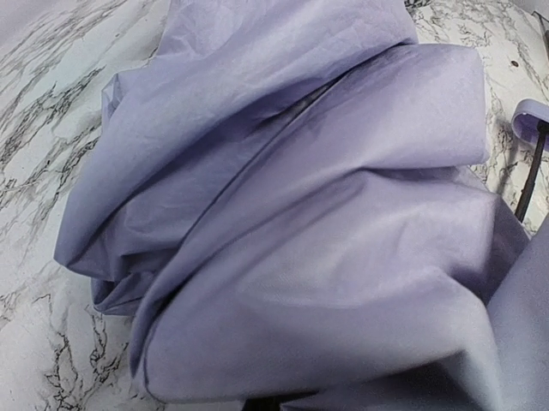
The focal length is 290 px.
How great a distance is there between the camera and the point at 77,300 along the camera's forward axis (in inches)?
4.92

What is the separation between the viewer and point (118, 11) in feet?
0.818

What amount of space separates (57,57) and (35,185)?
0.177 metres

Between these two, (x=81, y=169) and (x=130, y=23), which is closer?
(x=81, y=169)

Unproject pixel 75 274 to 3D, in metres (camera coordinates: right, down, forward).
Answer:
(-0.114, 0.035, 0.131)

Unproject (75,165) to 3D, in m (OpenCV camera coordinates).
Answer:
(-0.138, -0.031, 0.160)

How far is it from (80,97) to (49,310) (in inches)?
6.61

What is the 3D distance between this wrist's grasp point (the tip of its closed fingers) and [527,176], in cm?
20.1

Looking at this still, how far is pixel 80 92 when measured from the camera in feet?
0.622

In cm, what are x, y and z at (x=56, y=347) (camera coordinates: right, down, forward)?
(-12.3, 7.5, 11.4)

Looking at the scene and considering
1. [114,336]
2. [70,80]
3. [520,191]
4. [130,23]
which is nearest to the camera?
[114,336]

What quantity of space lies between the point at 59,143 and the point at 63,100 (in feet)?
0.172

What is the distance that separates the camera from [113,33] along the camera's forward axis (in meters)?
0.226

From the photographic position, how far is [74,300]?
125 millimetres

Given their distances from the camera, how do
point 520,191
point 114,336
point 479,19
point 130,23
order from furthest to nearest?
point 479,19 > point 130,23 > point 520,191 > point 114,336

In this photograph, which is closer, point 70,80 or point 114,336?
point 114,336

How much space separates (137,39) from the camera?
216 mm

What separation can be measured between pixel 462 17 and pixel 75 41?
0.455m

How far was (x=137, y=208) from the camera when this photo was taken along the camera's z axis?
0.255 feet

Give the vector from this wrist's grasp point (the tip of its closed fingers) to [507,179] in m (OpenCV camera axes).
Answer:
(0.155, -0.075, 0.062)

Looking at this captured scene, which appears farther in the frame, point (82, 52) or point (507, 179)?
point (82, 52)

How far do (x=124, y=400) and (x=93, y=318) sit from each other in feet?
0.148

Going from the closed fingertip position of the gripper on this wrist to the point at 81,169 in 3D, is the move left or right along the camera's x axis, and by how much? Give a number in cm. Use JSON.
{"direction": "left", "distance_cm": 13.2}

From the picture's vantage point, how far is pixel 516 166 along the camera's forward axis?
0.525 feet

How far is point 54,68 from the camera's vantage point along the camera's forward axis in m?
0.210
